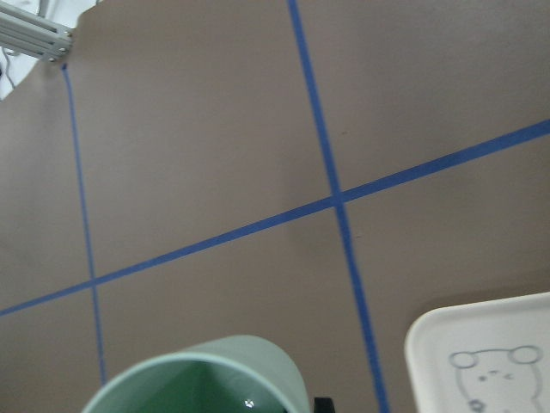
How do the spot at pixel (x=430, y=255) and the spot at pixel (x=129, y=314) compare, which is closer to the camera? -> the spot at pixel (x=430, y=255)
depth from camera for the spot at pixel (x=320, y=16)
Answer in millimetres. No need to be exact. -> 386 mm
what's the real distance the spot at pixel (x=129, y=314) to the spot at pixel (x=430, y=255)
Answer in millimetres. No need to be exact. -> 392 mm
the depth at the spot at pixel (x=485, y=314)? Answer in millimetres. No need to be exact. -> 296 mm
